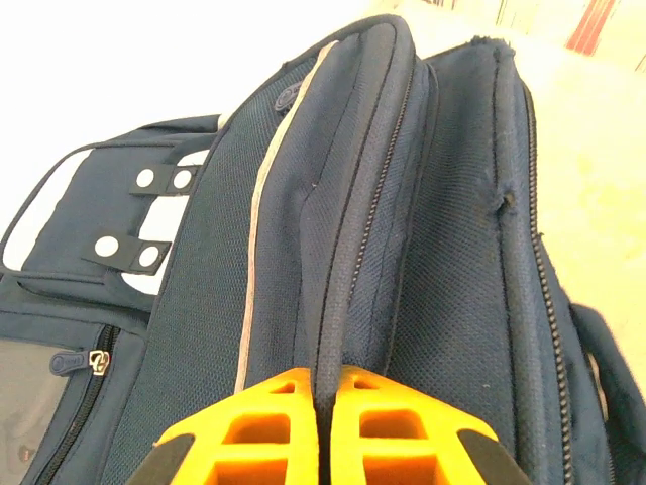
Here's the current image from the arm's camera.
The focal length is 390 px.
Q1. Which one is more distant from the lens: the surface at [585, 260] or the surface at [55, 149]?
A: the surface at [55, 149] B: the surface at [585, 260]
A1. A

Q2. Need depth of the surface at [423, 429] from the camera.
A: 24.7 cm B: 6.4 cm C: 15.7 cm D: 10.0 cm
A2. B

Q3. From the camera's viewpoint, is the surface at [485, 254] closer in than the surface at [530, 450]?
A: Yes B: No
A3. B

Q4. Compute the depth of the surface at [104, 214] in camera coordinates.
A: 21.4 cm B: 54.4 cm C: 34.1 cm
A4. C

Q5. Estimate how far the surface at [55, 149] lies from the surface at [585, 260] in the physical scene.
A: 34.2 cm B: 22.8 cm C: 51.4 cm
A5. C

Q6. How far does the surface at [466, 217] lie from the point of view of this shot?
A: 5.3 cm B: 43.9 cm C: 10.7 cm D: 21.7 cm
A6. C

